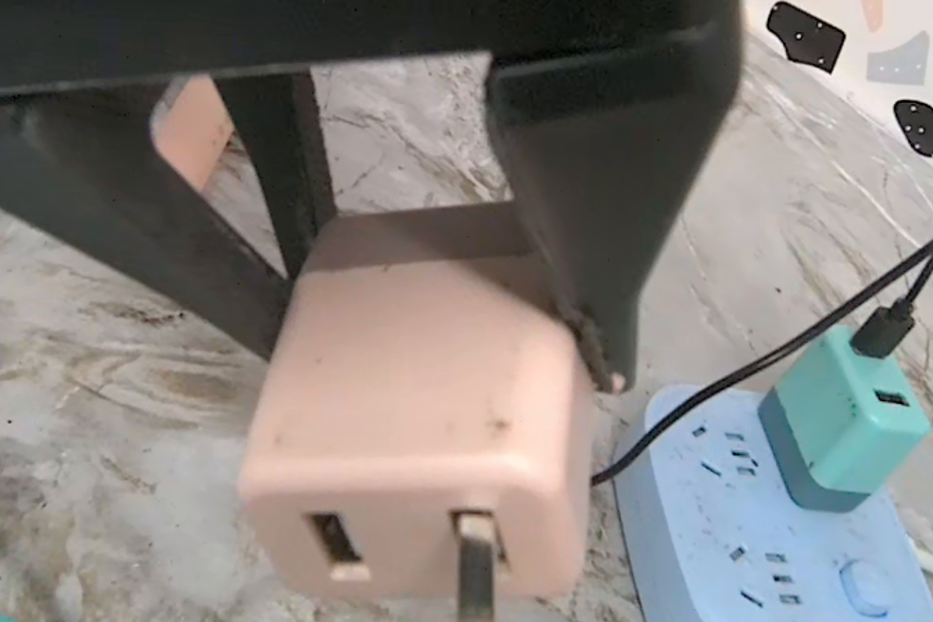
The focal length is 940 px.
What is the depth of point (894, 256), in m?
0.506
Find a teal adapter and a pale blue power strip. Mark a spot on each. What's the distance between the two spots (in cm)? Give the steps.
Teal adapter: pixel (846, 425), depth ≈ 29.4 cm
Pale blue power strip: pixel (780, 593), depth ≈ 28.7 cm
Offset in the image plane ≈ 5.2 cm
Depth offset = 29.4 − 28.7 = 0.7 cm
Straight-line distance = √(offset in the image plane² + depth offset²) = √(5.2² + 0.7²) = 5.2 cm
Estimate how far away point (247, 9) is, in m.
0.074
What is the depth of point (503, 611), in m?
0.284
